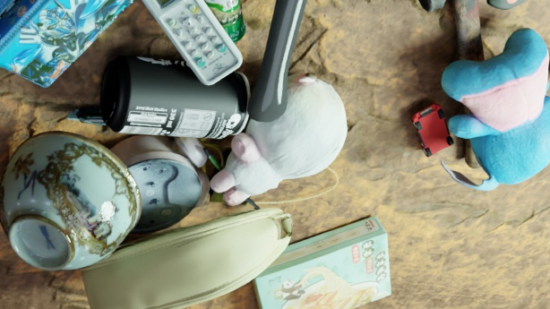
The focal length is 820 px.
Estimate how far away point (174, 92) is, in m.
0.833
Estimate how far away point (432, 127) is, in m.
1.040
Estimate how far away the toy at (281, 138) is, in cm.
93.5
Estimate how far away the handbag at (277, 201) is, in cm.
103.8
